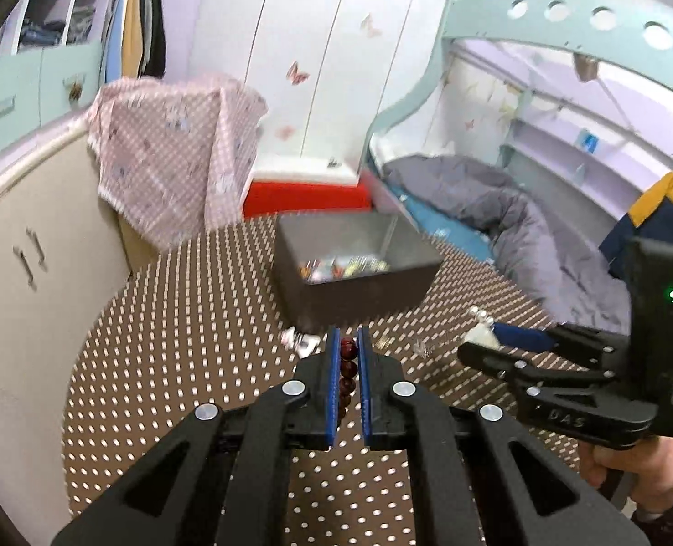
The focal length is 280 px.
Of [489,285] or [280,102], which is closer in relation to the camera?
[489,285]

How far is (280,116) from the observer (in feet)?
4.550

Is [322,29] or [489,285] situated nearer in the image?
[489,285]

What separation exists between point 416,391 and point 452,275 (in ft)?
1.041

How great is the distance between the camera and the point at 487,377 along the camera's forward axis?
9.40 inches

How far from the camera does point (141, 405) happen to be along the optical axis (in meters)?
0.155

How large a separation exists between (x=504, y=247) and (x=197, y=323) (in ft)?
3.453

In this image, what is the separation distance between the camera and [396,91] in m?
1.416

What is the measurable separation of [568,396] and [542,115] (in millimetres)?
2268

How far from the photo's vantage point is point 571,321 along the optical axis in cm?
59.9

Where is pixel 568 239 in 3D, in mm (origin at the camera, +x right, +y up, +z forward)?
(1092, 149, 992)

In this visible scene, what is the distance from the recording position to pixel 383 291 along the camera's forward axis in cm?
24.4

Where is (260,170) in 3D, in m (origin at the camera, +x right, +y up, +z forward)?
(-0.383, 0.504, 1.301)

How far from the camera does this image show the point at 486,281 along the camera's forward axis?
14.49 inches

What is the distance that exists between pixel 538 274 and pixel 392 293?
71.2 centimetres

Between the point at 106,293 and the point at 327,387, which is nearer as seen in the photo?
the point at 327,387

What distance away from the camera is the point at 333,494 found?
14.3 centimetres

